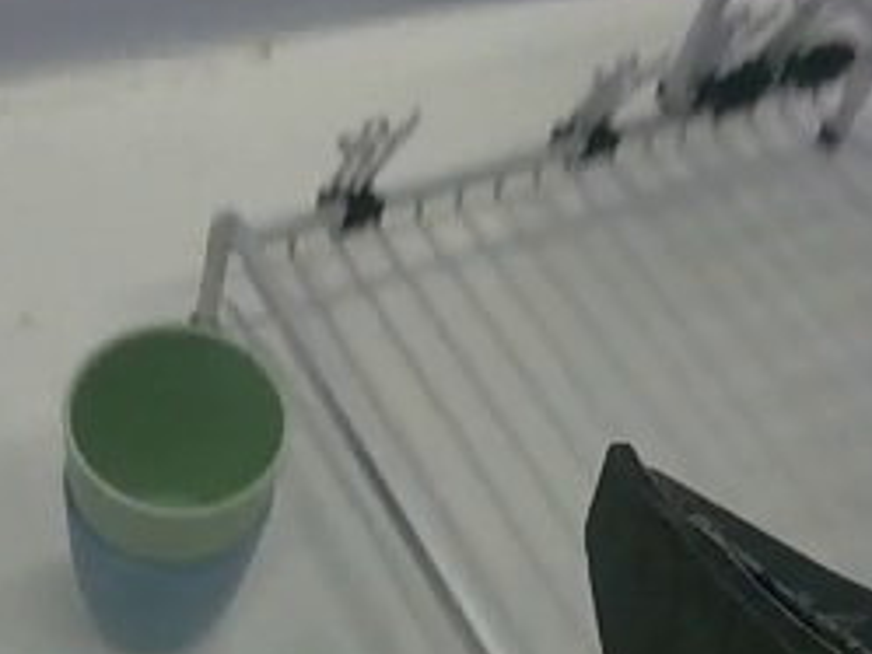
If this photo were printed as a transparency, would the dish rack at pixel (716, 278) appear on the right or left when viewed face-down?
left

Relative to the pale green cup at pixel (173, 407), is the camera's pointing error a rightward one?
yes

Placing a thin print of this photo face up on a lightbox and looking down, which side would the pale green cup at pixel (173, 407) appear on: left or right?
left

